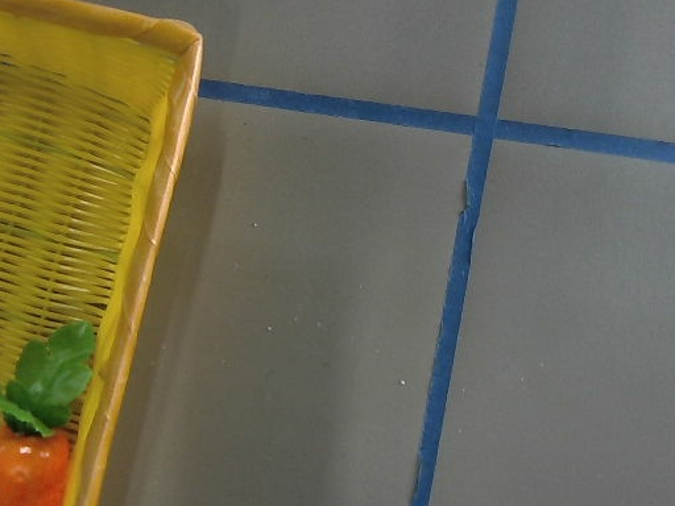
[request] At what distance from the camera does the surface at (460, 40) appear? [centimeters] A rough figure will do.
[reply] 32 centimeters
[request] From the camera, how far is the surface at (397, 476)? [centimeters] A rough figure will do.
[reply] 34 centimeters
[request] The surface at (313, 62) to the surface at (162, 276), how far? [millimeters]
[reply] 143 millimeters
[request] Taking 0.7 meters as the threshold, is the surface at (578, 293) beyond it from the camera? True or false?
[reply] False
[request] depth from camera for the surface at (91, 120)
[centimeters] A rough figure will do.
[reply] 33 centimeters
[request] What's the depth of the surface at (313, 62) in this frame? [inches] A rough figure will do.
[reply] 13 inches
